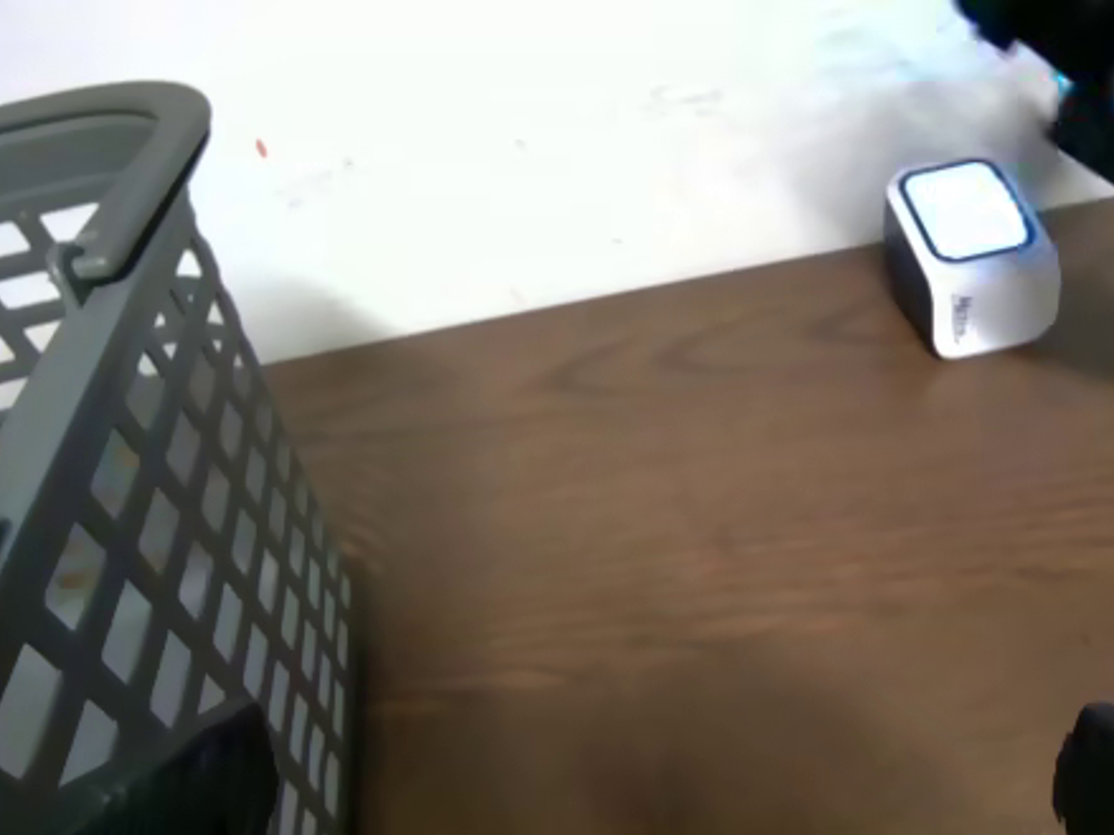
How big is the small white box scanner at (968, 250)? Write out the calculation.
Physical size ≈ 13.3 cm
Edges: (953, 164), (987, 351)
Size in the image = √((987 − 953)² + (351 − 164)²) = 190 px
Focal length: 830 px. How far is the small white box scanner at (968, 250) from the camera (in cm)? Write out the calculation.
Distance = focal length × physical size / size in the image = 830 × 13.3 / 190 = 58.1 cm
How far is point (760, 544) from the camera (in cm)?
47.0
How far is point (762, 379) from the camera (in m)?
0.573
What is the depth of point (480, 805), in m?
0.383
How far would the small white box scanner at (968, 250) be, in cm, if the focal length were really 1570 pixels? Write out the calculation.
Distance = focal length × physical size / size in the image = 1570 × 13.3 / 190 = 109.9 cm
